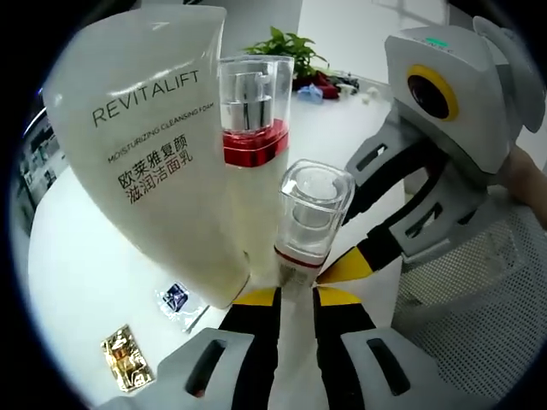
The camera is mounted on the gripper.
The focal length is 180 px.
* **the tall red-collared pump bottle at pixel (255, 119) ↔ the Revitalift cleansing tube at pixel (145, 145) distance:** 5 cm
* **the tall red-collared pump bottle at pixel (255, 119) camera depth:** 7 cm
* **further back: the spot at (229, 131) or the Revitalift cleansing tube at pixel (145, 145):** the spot at (229, 131)
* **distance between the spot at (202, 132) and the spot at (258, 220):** 6 cm
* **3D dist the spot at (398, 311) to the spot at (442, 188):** 15 cm
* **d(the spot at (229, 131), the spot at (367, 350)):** 10 cm
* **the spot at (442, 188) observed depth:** 8 cm
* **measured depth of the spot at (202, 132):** 5 cm
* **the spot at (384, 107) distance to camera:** 91 cm
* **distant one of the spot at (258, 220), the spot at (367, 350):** the spot at (258, 220)
